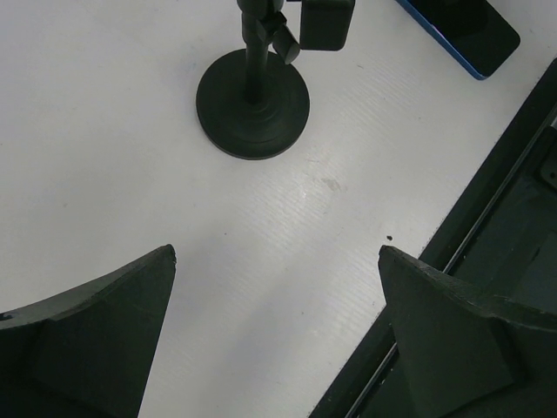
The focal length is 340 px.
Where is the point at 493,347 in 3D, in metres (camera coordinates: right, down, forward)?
(0.044, 0.028, 0.070)

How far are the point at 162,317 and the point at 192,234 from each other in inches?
7.76

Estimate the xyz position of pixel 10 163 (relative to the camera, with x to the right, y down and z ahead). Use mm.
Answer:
(-255, -48, 318)

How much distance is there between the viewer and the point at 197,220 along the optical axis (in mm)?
329

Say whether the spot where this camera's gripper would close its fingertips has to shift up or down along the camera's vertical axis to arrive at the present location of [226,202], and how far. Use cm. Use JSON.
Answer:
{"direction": "up", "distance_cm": 2.9}

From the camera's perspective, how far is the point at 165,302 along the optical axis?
5.50 inches

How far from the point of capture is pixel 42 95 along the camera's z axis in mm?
327

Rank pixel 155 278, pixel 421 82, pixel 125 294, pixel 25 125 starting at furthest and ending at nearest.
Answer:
pixel 421 82 → pixel 25 125 → pixel 155 278 → pixel 125 294

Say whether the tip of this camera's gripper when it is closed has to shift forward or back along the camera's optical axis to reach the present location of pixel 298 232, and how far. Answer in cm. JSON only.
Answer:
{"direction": "forward", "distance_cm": 18.8}

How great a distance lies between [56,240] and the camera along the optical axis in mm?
315

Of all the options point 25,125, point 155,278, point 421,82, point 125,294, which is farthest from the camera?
point 421,82

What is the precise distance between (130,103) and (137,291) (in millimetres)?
279

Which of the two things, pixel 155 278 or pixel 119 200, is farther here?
pixel 119 200

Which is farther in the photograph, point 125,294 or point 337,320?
point 337,320

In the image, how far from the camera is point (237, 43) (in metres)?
0.350

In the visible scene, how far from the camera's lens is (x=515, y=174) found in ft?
1.205

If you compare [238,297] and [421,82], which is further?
[421,82]

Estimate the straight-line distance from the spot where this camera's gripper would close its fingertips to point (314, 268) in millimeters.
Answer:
192

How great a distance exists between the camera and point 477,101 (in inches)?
14.55

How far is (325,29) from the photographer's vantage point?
17.3cm

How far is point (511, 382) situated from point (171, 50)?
1.230 ft

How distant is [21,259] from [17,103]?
0.150 meters

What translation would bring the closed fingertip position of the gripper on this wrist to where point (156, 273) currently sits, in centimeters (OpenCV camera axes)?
(-4.5, 0.5, -2.1)

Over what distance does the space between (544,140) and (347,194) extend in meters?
0.232

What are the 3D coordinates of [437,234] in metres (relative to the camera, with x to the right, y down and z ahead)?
(0.162, 0.021, 0.352)

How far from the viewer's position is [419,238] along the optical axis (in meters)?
0.348

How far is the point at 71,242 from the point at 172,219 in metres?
0.095
